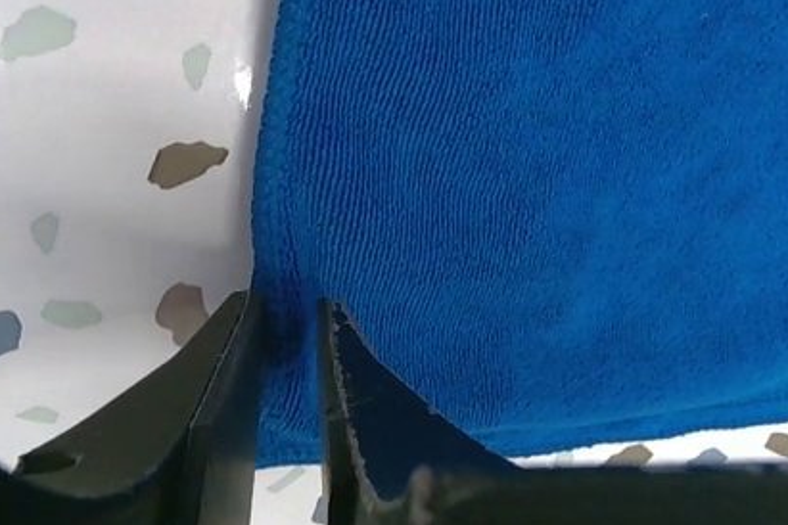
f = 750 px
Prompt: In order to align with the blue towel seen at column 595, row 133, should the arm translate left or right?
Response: right

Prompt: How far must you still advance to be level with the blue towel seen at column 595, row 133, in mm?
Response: around 34 mm

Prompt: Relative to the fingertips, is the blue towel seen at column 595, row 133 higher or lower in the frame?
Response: higher

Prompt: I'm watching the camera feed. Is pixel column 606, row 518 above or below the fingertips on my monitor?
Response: below

